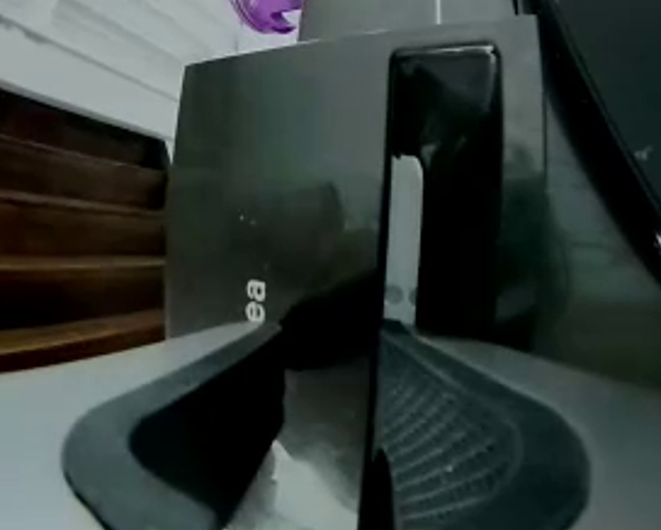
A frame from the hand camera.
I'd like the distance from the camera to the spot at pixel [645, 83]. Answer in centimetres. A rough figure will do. around 11 cm
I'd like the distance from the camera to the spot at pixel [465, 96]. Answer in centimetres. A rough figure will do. around 9 cm
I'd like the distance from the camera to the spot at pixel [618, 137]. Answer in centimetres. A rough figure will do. around 11 cm
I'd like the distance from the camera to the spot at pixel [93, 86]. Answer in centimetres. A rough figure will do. around 141 cm
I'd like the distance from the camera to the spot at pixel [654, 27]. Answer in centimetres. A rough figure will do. around 10 cm
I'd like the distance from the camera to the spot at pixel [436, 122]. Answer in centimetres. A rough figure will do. around 10 cm
